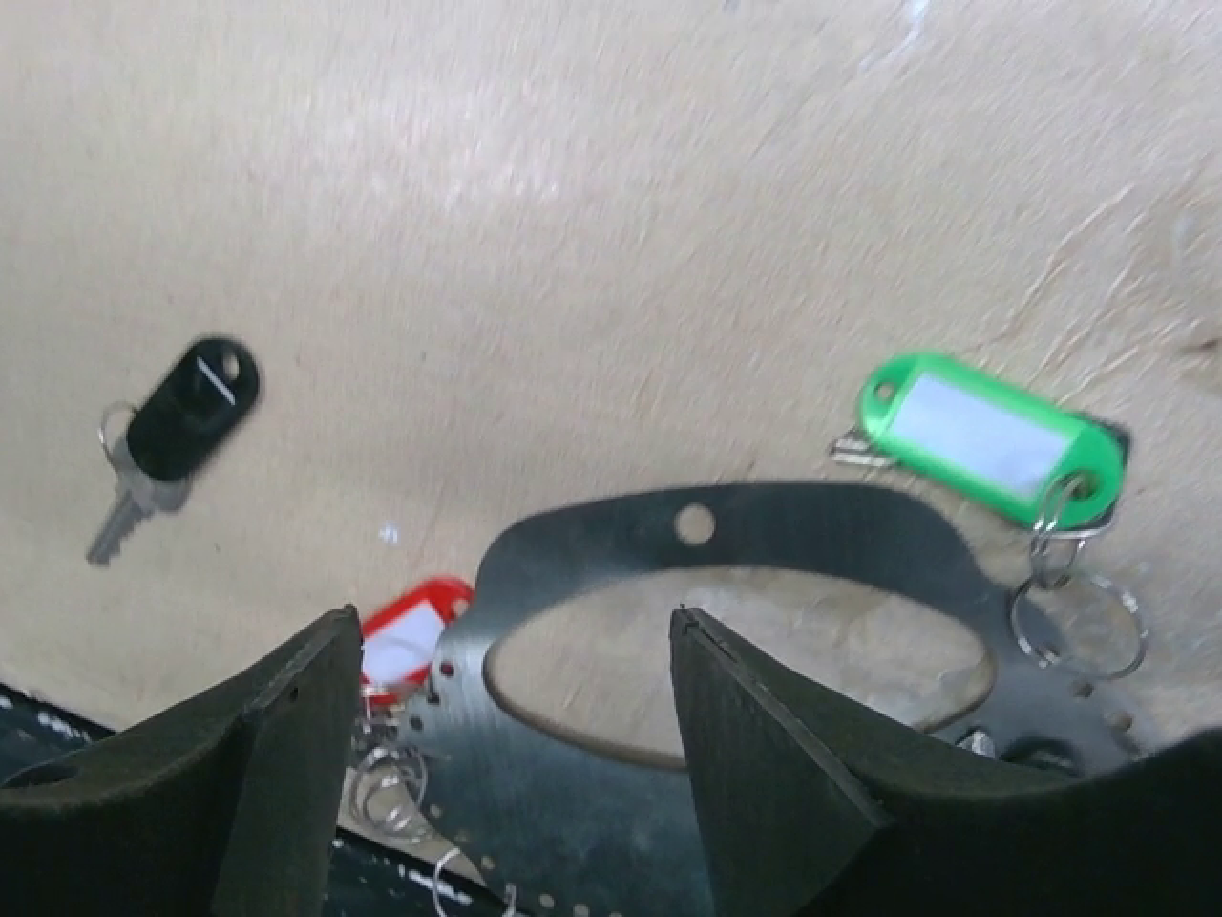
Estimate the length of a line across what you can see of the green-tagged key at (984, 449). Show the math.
True size ≈ 2.3 cm
Edges: (968, 496), (1007, 384)
Size in pixels = sqrt((1007 - 968)^2 + (496 - 384)^2) = 119 px
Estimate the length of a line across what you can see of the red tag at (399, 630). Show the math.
True size ≈ 1.8 cm
Edges: (374, 616), (433, 650)
Size in pixels = sqrt((433 - 374)^2 + (650 - 616)^2) = 68 px
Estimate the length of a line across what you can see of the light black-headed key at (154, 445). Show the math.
True size ≈ 2.2 cm
Edges: (128, 426), (193, 473)
Size in pixels = sqrt((193 - 128)^2 + (473 - 426)^2) = 80 px
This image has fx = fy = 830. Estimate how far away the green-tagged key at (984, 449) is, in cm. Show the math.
Depth = focal length * true size / size in pixels = 830 * 2.3 / 119 = 16.0 cm
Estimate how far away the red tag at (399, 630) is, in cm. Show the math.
Depth = focal length * true size / size in pixels = 830 * 1.8 / 68 = 22.0 cm
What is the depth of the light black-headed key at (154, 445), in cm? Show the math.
Depth = focal length * true size / size in pixels = 830 * 2.2 / 80 = 22.8 cm
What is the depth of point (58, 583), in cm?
25.4
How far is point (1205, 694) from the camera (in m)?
0.161
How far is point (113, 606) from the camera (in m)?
0.249
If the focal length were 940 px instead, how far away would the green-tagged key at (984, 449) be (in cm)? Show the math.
Depth = focal length * true size / size in pixels = 940 * 2.3 / 119 = 18.2 cm
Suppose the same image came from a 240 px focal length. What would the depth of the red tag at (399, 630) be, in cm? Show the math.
Depth = focal length * true size / size in pixels = 240 * 1.8 / 68 = 6.4 cm
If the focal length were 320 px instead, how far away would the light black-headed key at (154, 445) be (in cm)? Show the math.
Depth = focal length * true size / size in pixels = 320 * 2.2 / 80 = 8.8 cm
